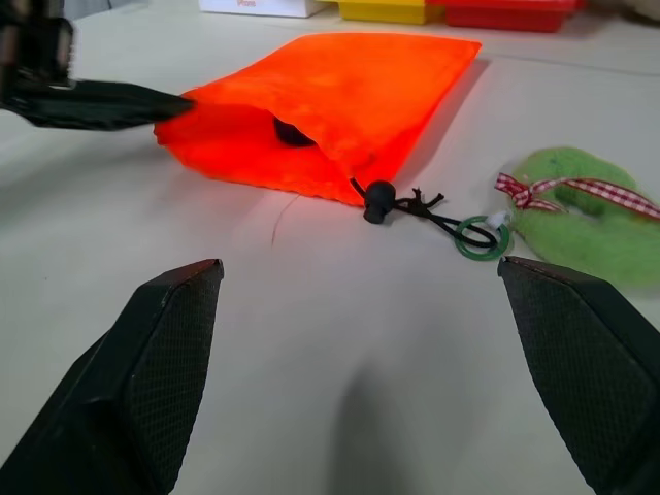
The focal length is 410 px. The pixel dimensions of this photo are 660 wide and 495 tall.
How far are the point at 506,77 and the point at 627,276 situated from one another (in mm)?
192

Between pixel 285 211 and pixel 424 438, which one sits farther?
pixel 285 211

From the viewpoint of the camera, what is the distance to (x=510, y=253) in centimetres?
17.2

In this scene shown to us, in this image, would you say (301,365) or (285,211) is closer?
(301,365)

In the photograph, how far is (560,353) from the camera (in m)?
0.075

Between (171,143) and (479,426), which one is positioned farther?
(171,143)

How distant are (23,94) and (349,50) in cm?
21.6

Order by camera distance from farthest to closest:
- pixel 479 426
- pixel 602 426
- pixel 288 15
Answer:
pixel 288 15 > pixel 479 426 > pixel 602 426

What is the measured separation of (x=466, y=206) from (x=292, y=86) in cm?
13.2

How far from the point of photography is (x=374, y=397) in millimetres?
132

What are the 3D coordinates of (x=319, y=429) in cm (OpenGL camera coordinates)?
(-0.2, -5.7, -12.7)

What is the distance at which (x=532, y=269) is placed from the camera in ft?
0.286

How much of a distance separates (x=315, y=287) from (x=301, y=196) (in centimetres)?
6.6

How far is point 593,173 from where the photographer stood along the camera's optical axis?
0.583ft

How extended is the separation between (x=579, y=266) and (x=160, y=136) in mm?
228

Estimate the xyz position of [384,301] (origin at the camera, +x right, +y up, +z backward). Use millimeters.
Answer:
(24, -21, -161)

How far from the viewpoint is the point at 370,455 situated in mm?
120

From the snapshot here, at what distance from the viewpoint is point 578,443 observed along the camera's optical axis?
0.231ft

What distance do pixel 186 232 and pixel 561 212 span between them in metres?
0.174

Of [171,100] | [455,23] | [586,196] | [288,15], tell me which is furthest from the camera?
[288,15]

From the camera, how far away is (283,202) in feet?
0.717

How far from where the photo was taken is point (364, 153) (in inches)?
8.06

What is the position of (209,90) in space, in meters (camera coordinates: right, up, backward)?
(-0.066, 0.091, -0.236)
